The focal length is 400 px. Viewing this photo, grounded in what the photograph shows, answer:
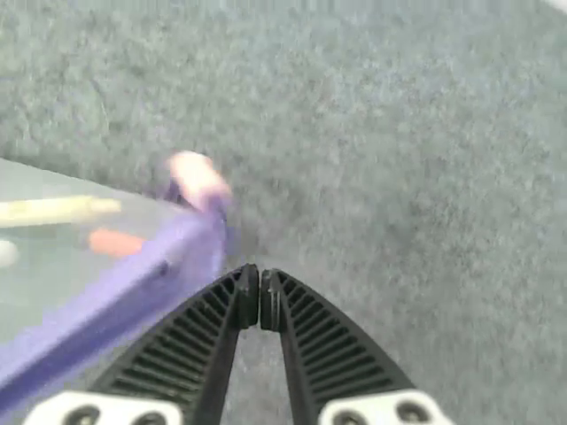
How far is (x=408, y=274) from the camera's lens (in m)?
0.294

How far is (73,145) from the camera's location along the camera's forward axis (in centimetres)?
26.2

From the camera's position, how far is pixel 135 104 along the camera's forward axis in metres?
0.275

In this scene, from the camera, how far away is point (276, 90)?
299 mm

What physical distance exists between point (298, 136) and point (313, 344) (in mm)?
220

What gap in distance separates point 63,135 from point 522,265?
1.135ft

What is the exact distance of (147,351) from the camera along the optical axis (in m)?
0.087

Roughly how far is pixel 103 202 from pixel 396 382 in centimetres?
23.0

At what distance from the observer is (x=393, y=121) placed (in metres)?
0.314

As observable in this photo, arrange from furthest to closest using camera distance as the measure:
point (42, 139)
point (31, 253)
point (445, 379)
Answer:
point (445, 379), point (42, 139), point (31, 253)

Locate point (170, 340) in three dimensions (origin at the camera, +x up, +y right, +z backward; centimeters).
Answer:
(-2.9, -2.8, -9.1)

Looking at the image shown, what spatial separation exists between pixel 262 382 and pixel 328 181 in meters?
0.145

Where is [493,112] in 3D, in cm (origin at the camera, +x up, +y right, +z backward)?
(8.5, 16.8, -33.5)

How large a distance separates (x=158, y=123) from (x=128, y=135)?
21 millimetres

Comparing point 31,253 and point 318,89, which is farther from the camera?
point 318,89

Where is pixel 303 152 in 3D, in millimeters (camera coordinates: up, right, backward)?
(45, 8, -294)

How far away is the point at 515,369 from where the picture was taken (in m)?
0.297

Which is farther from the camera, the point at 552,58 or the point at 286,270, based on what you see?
the point at 552,58

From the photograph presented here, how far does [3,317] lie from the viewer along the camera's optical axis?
0.219 m

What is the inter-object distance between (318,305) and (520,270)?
0.875 feet

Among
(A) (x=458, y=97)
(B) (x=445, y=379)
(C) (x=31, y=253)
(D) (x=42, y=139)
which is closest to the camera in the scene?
(C) (x=31, y=253)

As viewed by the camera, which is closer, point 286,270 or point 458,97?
point 286,270

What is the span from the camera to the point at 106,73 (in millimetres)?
275
